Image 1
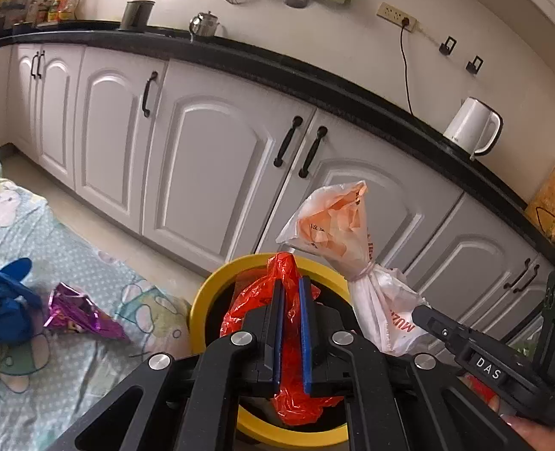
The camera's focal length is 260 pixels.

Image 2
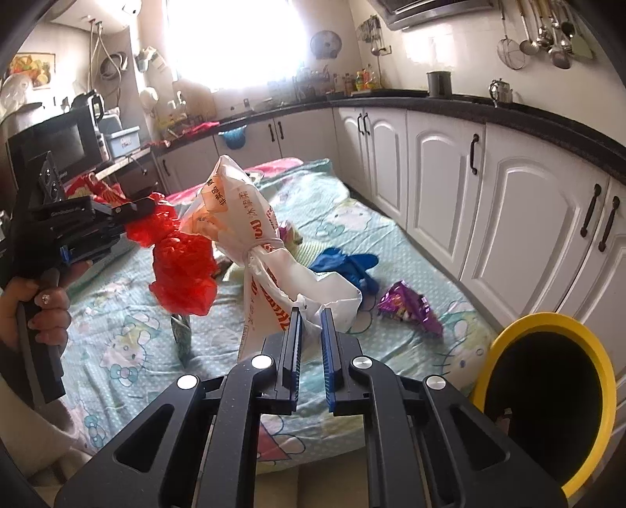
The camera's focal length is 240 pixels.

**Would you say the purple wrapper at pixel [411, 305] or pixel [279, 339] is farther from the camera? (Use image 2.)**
The purple wrapper at pixel [411, 305]

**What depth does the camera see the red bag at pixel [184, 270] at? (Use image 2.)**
~18.1 cm

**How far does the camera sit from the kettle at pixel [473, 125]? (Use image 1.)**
~71.2 cm

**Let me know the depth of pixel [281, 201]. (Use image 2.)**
~47.3 cm

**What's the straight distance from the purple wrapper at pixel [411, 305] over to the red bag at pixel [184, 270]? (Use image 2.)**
~19.5 cm

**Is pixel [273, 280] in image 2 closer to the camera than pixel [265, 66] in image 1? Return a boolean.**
True

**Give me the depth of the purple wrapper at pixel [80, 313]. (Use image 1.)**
~14.1 cm

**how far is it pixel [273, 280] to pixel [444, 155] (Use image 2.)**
~81.4 cm

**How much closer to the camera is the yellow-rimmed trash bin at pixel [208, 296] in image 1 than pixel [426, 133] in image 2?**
43.9 cm

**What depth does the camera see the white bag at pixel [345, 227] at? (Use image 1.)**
~20.2 cm

